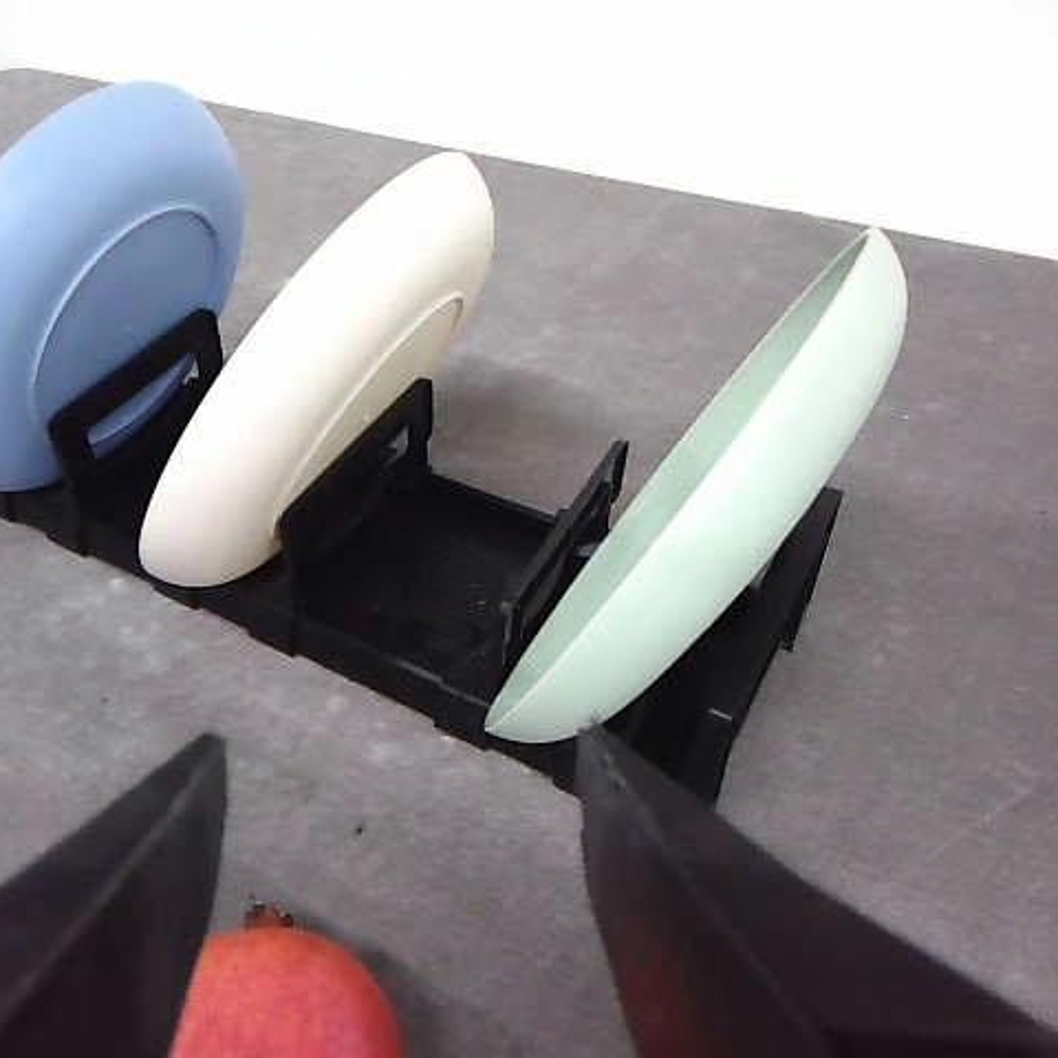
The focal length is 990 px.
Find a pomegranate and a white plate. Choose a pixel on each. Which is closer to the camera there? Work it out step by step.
Pomegranate: at (283, 995), depth ≈ 25.5 cm
White plate: at (316, 400), depth ≈ 32.4 cm
Depths: 25.5 < 32.4
Closer to the camera: pomegranate
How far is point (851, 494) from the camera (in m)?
0.484
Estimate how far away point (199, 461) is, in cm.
32.1
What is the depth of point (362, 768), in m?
0.384
